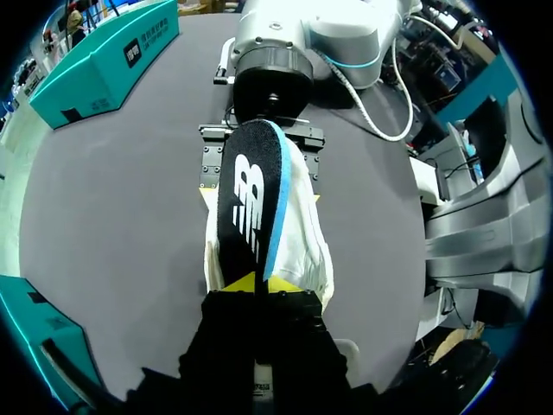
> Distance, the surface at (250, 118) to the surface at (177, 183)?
4.9 inches
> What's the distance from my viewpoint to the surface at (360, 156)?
10.9 inches
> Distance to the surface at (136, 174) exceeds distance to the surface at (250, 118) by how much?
1.3 inches
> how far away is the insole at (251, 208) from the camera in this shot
4.0 inches
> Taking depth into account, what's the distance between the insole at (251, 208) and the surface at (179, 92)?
11.6 inches
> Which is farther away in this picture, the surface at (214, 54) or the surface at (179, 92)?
the surface at (214, 54)
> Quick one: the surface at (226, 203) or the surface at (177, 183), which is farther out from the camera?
the surface at (177, 183)
